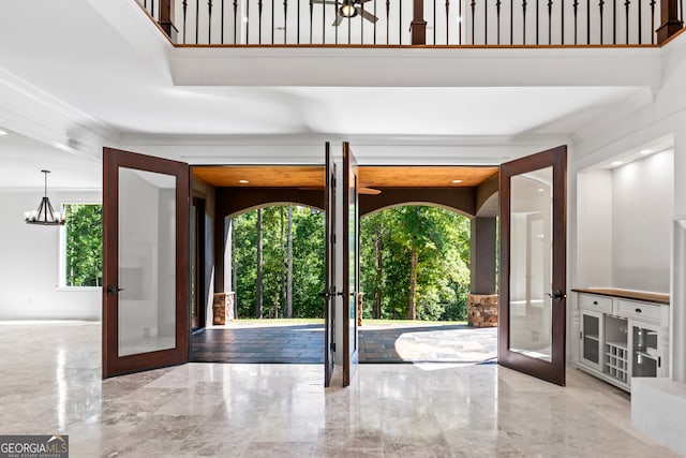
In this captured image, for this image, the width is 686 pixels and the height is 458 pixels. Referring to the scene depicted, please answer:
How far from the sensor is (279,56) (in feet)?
14.0

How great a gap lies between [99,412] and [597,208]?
17.6 ft

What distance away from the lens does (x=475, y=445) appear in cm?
336

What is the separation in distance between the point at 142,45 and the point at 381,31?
17.3 ft

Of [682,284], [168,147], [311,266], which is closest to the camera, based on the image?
[682,284]

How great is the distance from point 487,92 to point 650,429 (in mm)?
2833

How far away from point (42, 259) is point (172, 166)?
613 cm

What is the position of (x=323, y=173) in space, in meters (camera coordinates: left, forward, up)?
(0.30, 7.71, 0.84)

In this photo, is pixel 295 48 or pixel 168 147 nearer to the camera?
pixel 295 48

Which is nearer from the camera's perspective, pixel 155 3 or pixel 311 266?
pixel 155 3

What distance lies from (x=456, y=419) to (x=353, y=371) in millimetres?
1551

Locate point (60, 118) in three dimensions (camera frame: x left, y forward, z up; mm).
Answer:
(2864, 5199, 1119)

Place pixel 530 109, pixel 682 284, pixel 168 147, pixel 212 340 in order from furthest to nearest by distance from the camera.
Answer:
1. pixel 212 340
2. pixel 168 147
3. pixel 530 109
4. pixel 682 284

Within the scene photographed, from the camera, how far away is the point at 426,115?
16.7 feet

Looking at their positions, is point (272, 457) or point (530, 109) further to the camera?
point (530, 109)

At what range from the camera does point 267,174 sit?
7.93 meters

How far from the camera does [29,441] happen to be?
3477 mm

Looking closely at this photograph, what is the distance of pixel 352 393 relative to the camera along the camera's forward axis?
4.61 metres

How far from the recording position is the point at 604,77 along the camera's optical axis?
4.21 m

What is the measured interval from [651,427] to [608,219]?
2.78 m

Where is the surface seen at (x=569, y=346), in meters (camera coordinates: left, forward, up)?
(-2.58, 5.84, -1.34)

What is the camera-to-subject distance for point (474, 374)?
5375 mm

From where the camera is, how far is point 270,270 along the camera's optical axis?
1700 centimetres
